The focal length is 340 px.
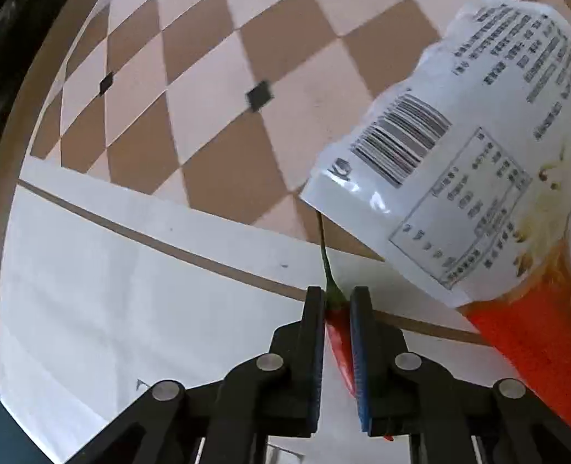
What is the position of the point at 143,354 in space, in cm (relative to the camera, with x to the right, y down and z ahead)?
(-8.6, 7.3, 18.0)

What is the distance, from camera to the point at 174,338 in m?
0.18

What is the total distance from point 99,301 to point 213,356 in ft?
0.29

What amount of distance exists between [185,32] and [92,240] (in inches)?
6.26

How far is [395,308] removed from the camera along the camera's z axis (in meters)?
0.14

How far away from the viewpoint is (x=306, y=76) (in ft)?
0.58

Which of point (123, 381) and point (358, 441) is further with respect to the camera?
point (123, 381)

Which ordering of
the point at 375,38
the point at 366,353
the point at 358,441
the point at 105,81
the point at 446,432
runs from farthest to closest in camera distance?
the point at 105,81 > the point at 375,38 > the point at 358,441 > the point at 366,353 > the point at 446,432

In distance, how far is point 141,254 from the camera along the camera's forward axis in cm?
18.8

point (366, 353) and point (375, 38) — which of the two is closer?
point (366, 353)

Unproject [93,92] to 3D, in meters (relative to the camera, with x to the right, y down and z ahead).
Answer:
(-0.159, -0.106, 0.223)

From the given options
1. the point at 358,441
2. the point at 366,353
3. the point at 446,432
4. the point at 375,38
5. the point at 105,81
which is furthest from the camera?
the point at 105,81

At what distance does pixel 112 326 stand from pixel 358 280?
15.3 cm

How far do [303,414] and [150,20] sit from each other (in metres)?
0.28

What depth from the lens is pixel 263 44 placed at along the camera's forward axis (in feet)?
0.62

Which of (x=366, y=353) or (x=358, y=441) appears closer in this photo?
(x=366, y=353)

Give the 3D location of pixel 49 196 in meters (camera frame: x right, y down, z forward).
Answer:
(-0.189, -0.023, 0.219)

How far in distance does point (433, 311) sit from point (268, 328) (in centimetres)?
7.9

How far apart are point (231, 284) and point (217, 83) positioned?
12.0 cm

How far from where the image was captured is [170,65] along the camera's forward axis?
20.5 cm

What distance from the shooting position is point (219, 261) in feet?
0.57

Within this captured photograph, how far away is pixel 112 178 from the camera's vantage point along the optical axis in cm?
20.2

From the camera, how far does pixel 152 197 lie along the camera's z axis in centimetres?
19.1
